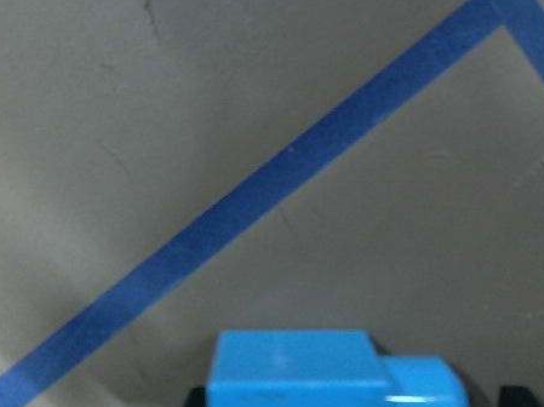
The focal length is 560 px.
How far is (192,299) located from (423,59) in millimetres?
84

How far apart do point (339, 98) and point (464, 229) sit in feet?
0.15

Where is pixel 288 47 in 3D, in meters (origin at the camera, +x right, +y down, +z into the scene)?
(0.004, -0.038, 0.137)

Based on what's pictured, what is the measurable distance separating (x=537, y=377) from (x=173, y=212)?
0.11 m

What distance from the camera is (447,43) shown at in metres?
0.14

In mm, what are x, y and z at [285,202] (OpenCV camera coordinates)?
(3, 0, 142)

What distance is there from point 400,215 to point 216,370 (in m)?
0.06

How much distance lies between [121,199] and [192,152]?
0.83 inches

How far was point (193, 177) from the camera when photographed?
142mm

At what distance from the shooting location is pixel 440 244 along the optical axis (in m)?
0.14

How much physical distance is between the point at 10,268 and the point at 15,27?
0.192ft

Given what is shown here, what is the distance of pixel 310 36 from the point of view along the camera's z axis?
13.6 centimetres

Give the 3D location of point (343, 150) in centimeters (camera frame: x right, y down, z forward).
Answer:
(1.8, -1.3, 14.0)

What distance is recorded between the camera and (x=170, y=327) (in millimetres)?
147

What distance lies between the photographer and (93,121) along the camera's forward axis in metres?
0.14

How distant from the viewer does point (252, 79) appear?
13.8 cm

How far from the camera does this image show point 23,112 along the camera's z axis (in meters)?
0.14

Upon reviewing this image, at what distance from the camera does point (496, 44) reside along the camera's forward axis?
135 millimetres
